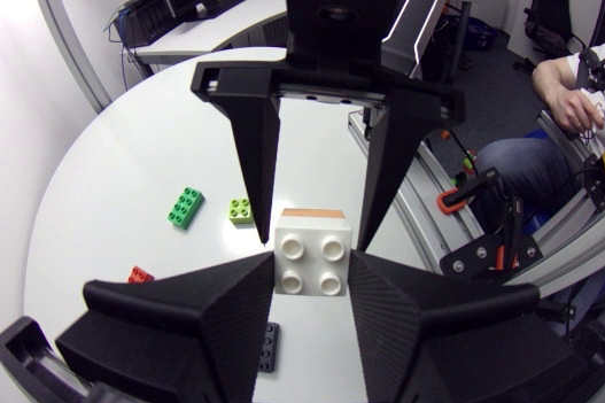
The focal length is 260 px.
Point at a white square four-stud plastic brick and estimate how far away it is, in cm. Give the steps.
Location: (312, 247)
Endpoints: (274, 252), (349, 252)
Apparent size = 349 − 274 = 75 px
True size ≈ 3.0 cm
Depth = focal length × true size ÷ apparent size = 260 × 3.0 ÷ 75 = 10.4 cm
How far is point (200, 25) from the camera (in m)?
0.929
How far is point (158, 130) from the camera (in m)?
0.518
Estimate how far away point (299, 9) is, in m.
0.090
